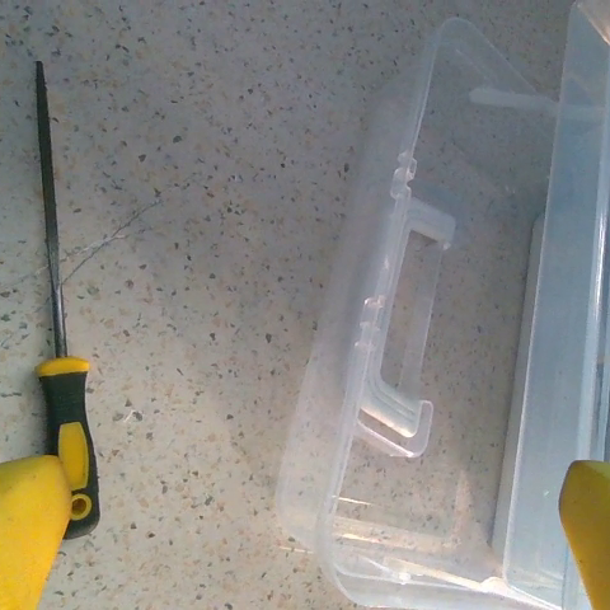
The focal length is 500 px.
Q1. If things can only be pushed leftward in the camera's view, which of the moulded carrying handle at (395, 418) or the screwdriver at (61, 375) should be pushed to widen the gap between them?
A1. the screwdriver

Q2. If the robot shifts sideways to the camera's right, does it go away from or toward the screwdriver at (61, 375)?
A2. away from

Q3. To approach the moulded carrying handle at (395, 418) from its side facing away from the gripper, should you come in from the left or right, in the camera's view?
A3. right

Q4. If the camera were rotated 180 degrees about its viewing axis, would the dark metal shaft at (45, 139) appear to the right of the gripper?
A4. yes

